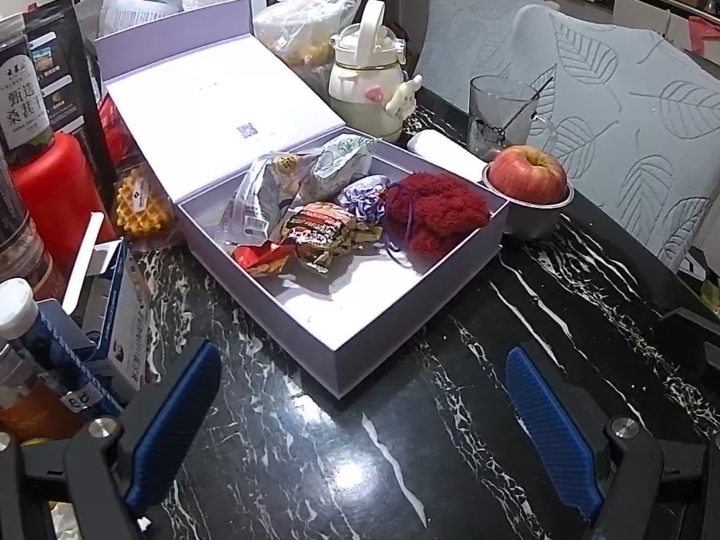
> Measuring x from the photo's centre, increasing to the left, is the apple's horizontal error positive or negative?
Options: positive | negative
negative
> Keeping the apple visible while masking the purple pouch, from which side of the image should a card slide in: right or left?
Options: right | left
left
